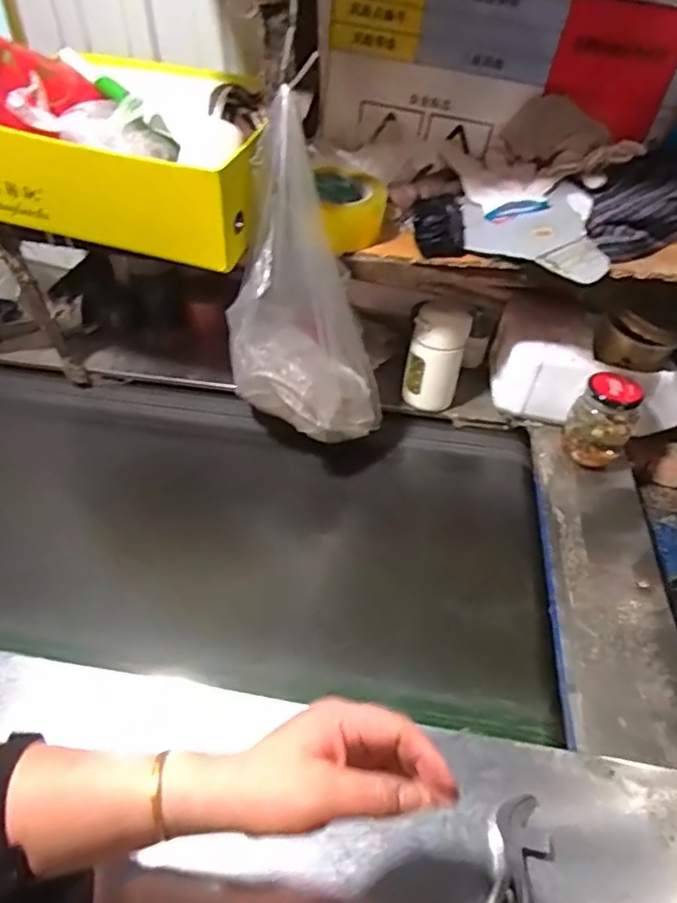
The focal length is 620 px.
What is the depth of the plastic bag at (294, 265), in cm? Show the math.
Edges: (278, 93), (373, 432)
True size ≈ 41.2 cm
Size in the image = sqrt((373 - 278)^2 + (432 - 93)^2) = 352 px
Depth = focal length * true size / size in the image = 620 * 41.2 / 352 = 72.6 cm
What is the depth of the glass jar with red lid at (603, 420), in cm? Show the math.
Edges: (621, 374), (582, 466)
True size ≈ 13.6 cm
Size in the image = sqrt((621 - 582)^2 + (466 - 374)^2) = 100 px
Depth = focal length * true size / size in the image = 620 * 13.6 / 100 = 84.3 cm
